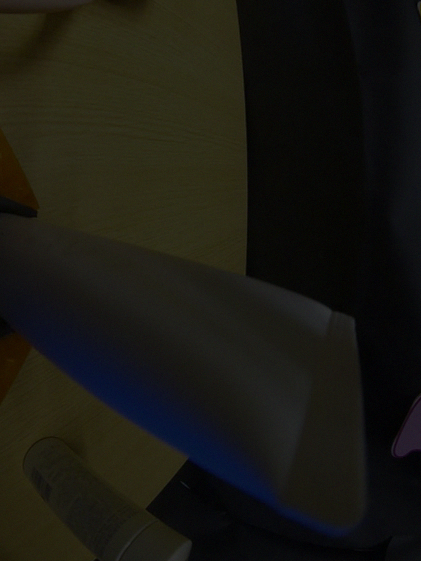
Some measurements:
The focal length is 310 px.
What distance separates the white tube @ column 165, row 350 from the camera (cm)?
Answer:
around 5.8 centimetres
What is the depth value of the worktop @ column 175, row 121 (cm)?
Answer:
around 22.1 centimetres
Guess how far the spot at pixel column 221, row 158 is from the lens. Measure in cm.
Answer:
around 30.5 centimetres
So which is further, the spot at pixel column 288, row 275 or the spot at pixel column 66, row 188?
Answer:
the spot at pixel column 288, row 275
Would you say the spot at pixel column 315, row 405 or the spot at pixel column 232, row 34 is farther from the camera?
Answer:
the spot at pixel column 232, row 34
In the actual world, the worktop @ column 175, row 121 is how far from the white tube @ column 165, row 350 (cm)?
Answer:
around 21.7 centimetres
